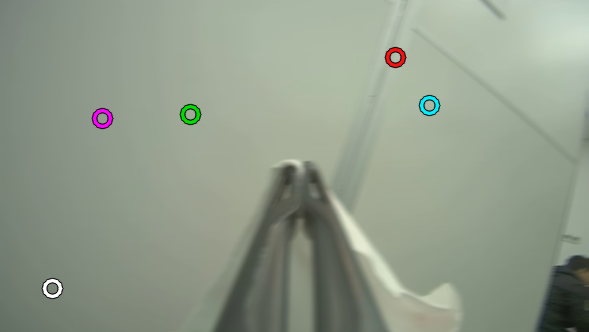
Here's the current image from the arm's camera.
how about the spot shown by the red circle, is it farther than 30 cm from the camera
Yes.

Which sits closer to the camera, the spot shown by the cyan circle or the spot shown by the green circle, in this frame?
spot shown by the green circle

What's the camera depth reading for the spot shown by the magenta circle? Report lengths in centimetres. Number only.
32.3

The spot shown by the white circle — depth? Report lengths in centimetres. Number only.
30.8

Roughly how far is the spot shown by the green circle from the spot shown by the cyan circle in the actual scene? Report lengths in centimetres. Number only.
51.0

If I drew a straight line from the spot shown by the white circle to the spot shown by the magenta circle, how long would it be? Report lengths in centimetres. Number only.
24.8

